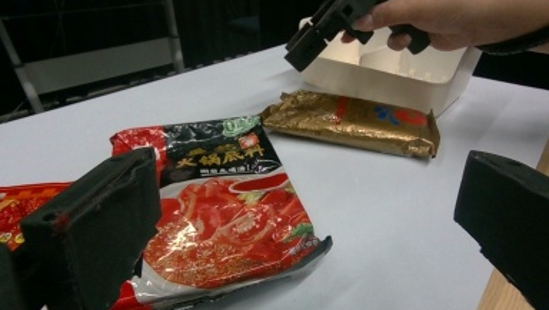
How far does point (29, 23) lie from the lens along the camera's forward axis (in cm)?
151.2

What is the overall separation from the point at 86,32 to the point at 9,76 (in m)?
0.433

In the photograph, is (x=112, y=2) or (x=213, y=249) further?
(x=112, y=2)

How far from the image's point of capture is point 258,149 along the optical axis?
0.932 feet

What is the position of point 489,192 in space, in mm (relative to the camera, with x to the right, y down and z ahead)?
(54, 9, 77)

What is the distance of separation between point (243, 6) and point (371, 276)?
2.368m

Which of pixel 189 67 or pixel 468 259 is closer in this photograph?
pixel 468 259

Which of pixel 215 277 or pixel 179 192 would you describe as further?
pixel 179 192

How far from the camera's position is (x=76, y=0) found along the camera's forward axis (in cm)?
158.9

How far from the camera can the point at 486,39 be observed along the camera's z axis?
28.3 centimetres

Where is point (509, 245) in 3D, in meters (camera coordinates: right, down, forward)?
(0.056, 0.021, 0.072)

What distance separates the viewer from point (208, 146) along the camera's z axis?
304mm

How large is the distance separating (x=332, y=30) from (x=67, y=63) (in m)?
1.640

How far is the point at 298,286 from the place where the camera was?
19.7 centimetres

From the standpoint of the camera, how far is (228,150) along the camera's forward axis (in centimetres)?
28.7

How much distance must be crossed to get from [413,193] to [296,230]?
13.1 centimetres

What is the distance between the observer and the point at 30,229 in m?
0.053

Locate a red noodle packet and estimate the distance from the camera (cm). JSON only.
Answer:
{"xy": [219, 215], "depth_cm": 20.4}
